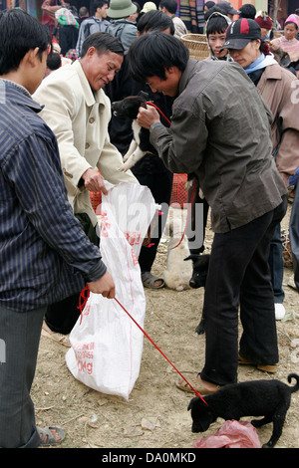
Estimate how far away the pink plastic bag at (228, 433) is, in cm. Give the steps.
Endpoints: (195, 442), (261, 443)
Real size ≈ 31.7 cm
Size in pixels = √((261 − 195)² + (443 − 442)²) = 66 px
Focal length ≈ 490 px
Depth = focal length × real size ÷ size in pixels = 490 × 31.7 ÷ 66 = 235.3 cm
